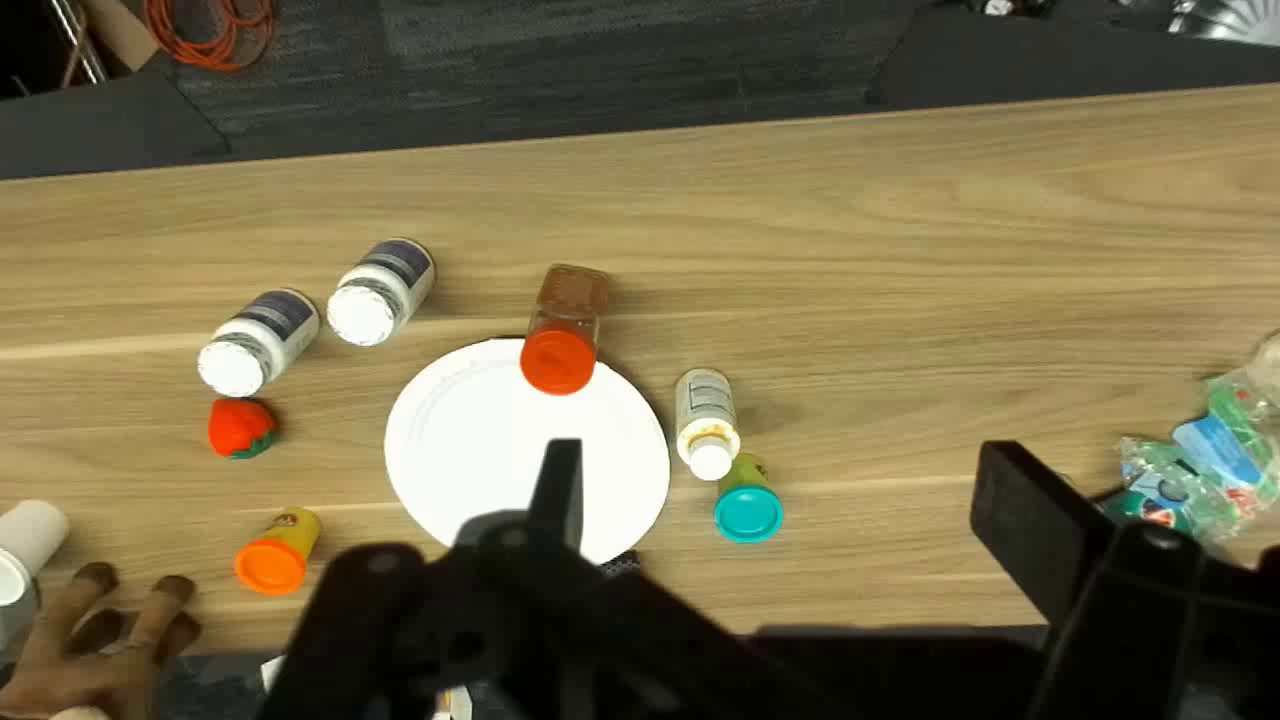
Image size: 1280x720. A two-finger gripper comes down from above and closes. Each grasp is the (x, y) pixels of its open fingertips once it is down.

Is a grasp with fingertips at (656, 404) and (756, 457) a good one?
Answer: Yes

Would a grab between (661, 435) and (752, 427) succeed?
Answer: Yes

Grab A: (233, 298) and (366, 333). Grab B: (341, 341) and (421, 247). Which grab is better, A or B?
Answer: B

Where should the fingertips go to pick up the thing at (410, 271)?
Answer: [[335, 259], [422, 328]]

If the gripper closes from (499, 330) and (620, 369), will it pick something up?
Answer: Yes

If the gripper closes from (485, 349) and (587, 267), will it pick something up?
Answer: No

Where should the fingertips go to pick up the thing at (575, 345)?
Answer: [[511, 327], [613, 355]]

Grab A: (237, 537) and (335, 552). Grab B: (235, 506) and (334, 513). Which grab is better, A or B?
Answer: A

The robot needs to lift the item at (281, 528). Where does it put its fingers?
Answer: [[243, 523], [326, 564]]

